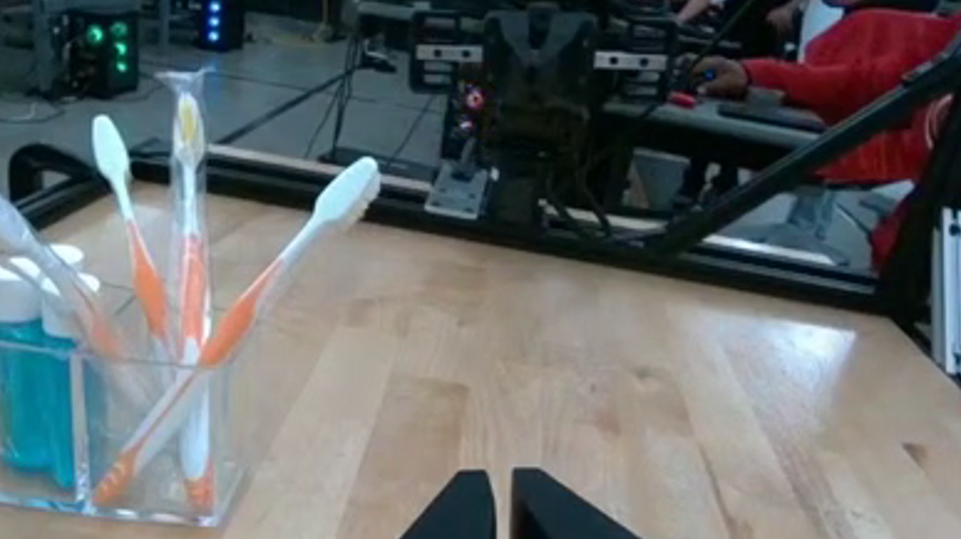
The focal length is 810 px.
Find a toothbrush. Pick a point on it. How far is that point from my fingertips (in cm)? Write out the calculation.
Where the fingertips would meet: pixel (496, 496), depth: about 11.0 cm
Toothbrush: pixel (351, 190), depth: about 31.6 cm
Ahead = object depth - fingertip depth = 31.6 - 11.0 = 20.6 cm
Right of the fingertips: about -3.8 cm
Down from the fingertips: about -8.4 cm
Distance = sqrt(ahead^2 + right^2 + down^2) = sqrt(20.6^2 + (-3.8)^2 + (-8.4)^2) = 22.6 cm
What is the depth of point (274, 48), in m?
6.265
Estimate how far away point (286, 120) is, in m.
4.510
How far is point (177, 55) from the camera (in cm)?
556.7
